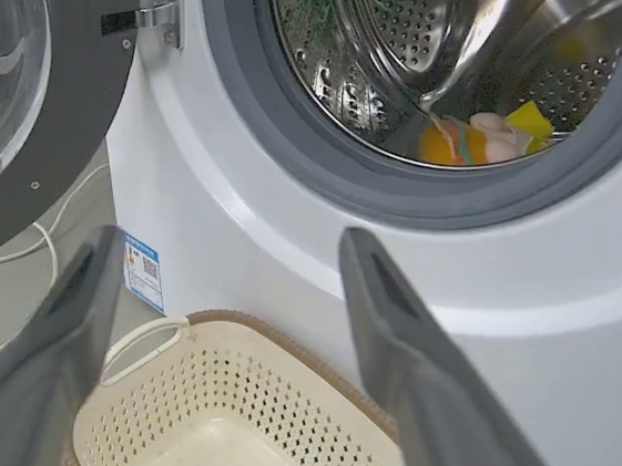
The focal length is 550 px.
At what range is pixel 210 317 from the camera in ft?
1.845

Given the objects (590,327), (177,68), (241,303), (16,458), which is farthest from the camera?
(241,303)

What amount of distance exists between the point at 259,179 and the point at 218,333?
178mm

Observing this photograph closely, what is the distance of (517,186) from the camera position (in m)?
0.378

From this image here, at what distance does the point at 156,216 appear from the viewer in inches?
23.91

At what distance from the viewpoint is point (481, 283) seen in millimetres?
425

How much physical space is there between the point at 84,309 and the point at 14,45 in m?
0.320

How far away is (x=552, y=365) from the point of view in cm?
40.4

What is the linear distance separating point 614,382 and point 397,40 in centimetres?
53.8

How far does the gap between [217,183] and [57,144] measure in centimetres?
15.9

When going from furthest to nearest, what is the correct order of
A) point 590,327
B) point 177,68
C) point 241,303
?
point 241,303 > point 177,68 > point 590,327

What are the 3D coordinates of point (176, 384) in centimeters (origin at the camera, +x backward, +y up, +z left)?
(-58.1, -16.6, 14.6)

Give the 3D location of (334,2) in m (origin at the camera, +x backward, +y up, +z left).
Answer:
(-0.747, 0.316, -0.031)

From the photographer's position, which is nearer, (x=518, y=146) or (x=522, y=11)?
(x=518, y=146)

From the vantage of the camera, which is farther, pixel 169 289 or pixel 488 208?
pixel 169 289

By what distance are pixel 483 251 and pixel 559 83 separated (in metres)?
0.368

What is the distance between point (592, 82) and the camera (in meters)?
0.654

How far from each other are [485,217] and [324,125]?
18.9 centimetres

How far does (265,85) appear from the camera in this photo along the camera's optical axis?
1.594 feet

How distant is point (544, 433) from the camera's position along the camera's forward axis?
434mm

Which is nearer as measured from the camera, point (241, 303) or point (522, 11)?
point (241, 303)

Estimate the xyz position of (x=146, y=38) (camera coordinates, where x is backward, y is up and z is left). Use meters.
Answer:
(-0.491, 0.185, 0.155)

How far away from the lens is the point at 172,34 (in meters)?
0.478
